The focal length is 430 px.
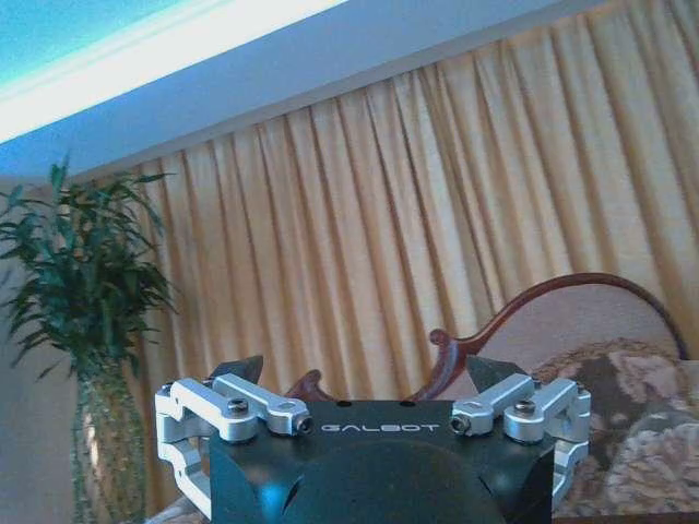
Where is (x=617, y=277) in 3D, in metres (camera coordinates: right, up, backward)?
(0.989, -0.047, -1.540)

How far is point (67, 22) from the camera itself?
5.675 ft

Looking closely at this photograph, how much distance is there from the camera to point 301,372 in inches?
94.75

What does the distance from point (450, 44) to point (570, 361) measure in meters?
1.67

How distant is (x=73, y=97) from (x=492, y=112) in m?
2.05

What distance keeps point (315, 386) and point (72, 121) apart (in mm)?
1704

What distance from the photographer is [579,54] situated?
2138 millimetres

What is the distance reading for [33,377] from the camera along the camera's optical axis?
2.49 metres

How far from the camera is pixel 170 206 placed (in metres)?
2.74

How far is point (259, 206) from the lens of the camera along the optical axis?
2.56m

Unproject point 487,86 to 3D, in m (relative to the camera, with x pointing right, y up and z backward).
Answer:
(0.759, 0.948, -2.261)

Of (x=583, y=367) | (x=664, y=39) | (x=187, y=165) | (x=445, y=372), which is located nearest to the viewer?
(x=583, y=367)

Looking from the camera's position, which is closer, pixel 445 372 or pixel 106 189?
pixel 445 372

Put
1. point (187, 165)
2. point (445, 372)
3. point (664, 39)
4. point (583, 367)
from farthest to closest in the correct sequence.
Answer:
1. point (187, 165)
2. point (664, 39)
3. point (445, 372)
4. point (583, 367)

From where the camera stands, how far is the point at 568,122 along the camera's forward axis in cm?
213.0

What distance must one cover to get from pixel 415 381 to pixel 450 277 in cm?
57.1

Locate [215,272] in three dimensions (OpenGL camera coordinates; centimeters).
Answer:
(-78.9, -4.6, -261.3)

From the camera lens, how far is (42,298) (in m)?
1.92

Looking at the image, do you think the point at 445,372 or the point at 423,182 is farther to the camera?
the point at 423,182

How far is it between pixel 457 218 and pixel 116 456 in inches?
80.63

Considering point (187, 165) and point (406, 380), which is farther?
point (187, 165)

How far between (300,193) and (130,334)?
3.910ft

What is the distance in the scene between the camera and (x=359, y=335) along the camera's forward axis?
2.33m
